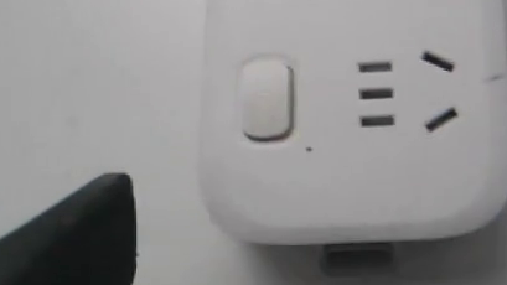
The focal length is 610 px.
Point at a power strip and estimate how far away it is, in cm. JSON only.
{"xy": [357, 119], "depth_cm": 13.6}
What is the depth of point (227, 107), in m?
0.139
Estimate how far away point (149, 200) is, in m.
0.164
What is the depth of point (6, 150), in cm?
17.1
